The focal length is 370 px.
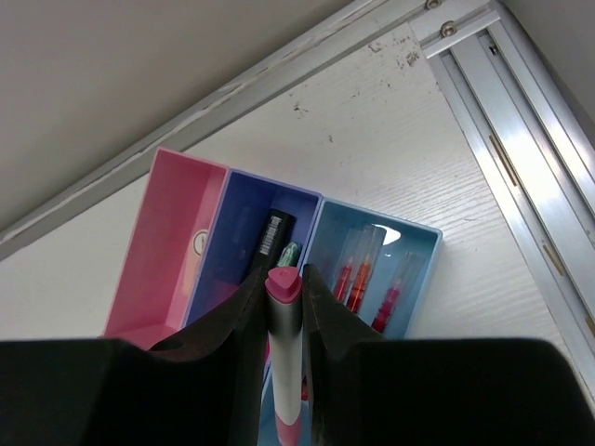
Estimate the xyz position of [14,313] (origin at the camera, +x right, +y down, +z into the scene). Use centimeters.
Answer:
(-36.0, 11.1, 45.8)

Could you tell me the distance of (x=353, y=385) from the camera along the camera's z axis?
0.033 metres

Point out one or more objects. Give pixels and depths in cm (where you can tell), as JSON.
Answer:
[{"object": "black marker", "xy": [273, 234], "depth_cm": 30.2}, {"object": "pink bin", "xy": [172, 243], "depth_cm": 33.3}, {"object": "dark blue bin", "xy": [244, 243], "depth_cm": 29.8}, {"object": "light blue bin", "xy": [420, 269]}, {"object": "pink-capped pen", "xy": [284, 372], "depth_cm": 14.5}]

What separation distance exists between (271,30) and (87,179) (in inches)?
11.21

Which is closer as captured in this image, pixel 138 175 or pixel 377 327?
pixel 377 327

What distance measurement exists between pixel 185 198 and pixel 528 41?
0.304 metres

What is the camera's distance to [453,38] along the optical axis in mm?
292

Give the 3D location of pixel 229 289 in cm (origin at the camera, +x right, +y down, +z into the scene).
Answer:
(-5.8, 5.3, 30.3)

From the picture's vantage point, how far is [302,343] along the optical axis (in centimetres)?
14.1

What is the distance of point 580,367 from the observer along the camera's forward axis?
22.9cm

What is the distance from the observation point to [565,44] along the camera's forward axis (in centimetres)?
25.2

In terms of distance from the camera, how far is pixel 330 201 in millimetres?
226

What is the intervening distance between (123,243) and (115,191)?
0.066 meters

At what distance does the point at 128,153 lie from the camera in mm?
418

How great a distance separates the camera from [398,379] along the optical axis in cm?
3.1

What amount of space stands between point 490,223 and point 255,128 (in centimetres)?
21.3

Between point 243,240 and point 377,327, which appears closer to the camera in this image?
point 377,327
